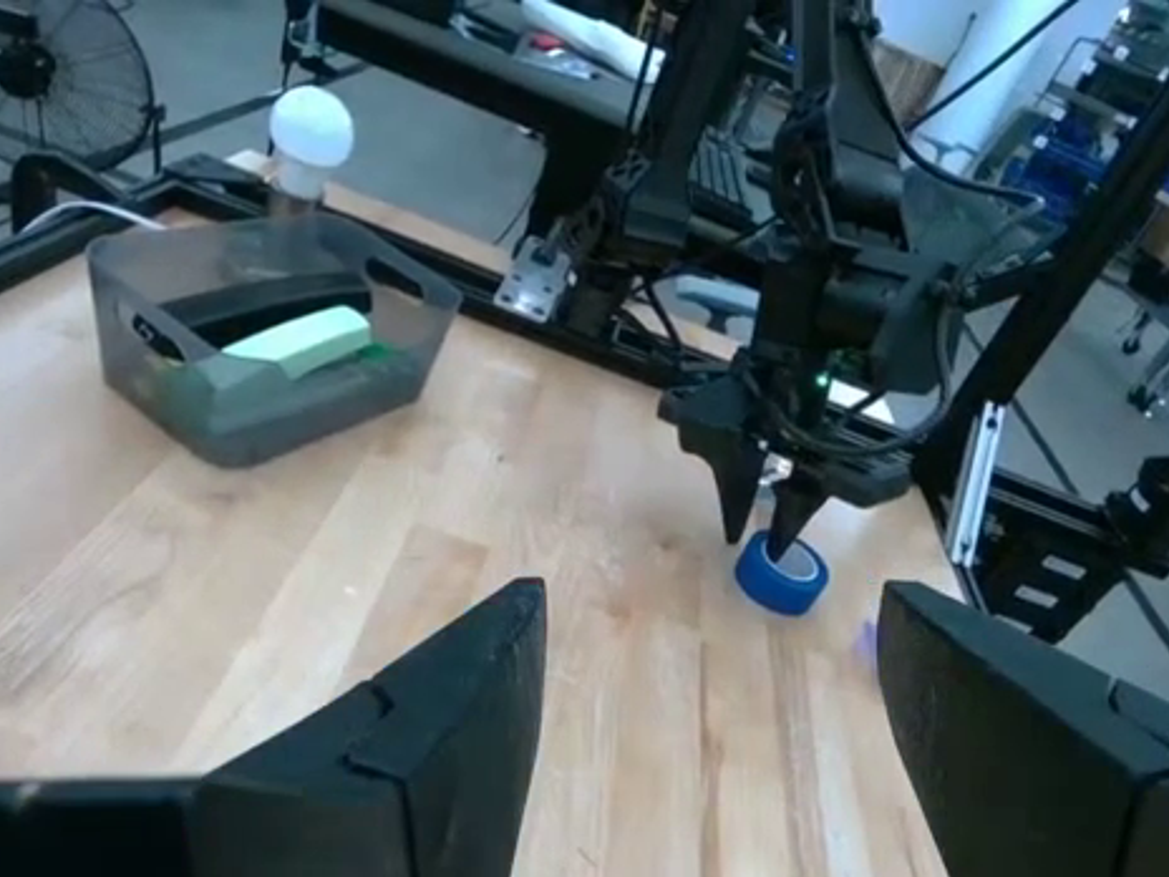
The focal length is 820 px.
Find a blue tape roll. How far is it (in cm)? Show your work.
Pixel: (784, 588)
Opposite edges: (741, 553), (820, 593)
Span in pixels = sqrt((820 - 741)^2 + (593 - 553)^2) = 89 px
True span: about 5.8 cm
Distance from the camera = focal length * true span / span in pixels = 820 * 5.8 / 89 = 53.4 cm
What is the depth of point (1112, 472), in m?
3.444
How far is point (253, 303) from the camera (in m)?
0.512
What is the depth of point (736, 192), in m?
1.087
